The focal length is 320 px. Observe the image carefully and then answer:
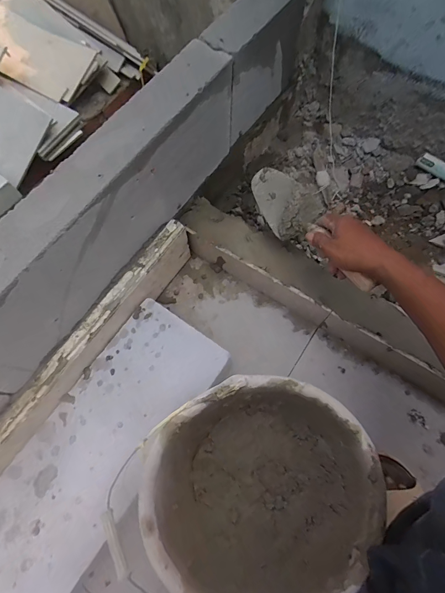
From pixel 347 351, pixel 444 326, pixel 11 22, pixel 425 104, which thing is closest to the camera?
pixel 444 326

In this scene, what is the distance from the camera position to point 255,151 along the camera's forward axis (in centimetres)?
77.2

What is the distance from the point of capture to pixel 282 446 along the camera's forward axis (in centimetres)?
52.5

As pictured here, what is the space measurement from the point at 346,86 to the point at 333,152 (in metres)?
0.143

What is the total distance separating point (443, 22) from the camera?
57.2 centimetres

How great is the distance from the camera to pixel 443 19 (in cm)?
57.0

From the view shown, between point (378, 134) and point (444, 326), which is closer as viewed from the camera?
point (444, 326)

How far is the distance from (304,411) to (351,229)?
0.888 ft

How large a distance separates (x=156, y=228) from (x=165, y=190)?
0.234 ft

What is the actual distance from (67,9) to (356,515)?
1707 millimetres

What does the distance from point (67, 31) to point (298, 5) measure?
98.8 centimetres

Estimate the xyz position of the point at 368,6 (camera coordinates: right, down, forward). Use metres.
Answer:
(0.280, -0.554, 0.613)

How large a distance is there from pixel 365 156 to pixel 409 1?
0.297m

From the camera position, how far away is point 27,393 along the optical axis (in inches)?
19.29

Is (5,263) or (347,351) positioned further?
(347,351)

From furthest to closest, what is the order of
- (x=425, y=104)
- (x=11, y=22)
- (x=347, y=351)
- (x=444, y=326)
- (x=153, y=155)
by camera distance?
(x=11, y=22) → (x=425, y=104) → (x=347, y=351) → (x=153, y=155) → (x=444, y=326)

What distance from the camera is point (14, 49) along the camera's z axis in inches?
42.66

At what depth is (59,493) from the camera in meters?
0.498

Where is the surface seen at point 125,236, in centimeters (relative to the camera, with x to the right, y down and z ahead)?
(-15.8, -9.7, 52.2)

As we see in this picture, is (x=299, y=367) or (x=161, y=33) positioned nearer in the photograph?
(x=299, y=367)

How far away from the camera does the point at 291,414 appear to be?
50.9 cm

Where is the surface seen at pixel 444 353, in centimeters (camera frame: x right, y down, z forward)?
(26.4, 6.7, 38.2)

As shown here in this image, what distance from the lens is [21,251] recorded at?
383mm
